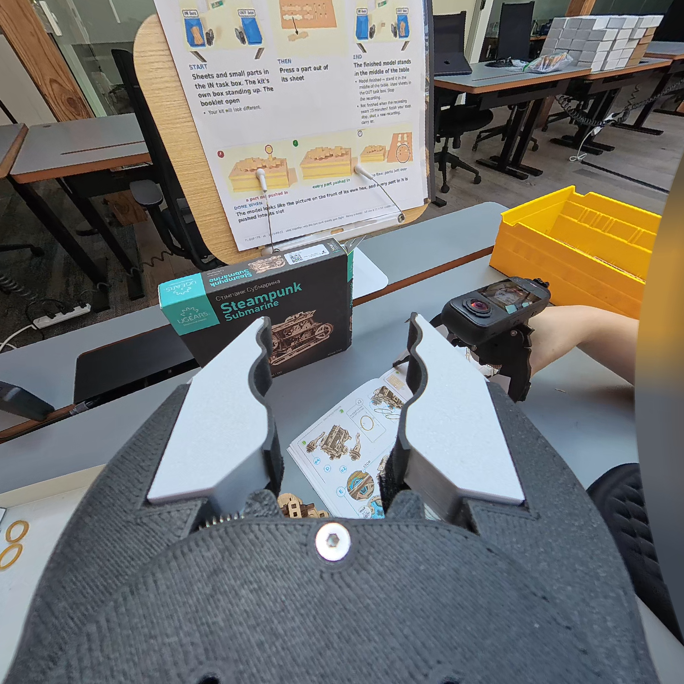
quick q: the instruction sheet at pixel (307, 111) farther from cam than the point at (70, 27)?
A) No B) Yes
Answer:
A) No
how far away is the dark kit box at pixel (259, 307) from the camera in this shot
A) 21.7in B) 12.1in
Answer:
B) 12.1in
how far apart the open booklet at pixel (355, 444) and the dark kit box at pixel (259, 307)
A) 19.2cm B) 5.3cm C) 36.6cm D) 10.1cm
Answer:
A) 19.2cm
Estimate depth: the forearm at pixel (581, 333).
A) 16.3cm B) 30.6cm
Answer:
B) 30.6cm
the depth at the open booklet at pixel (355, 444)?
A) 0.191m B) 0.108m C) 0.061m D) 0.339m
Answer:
D) 0.339m
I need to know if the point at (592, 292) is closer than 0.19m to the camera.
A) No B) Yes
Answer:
A) No
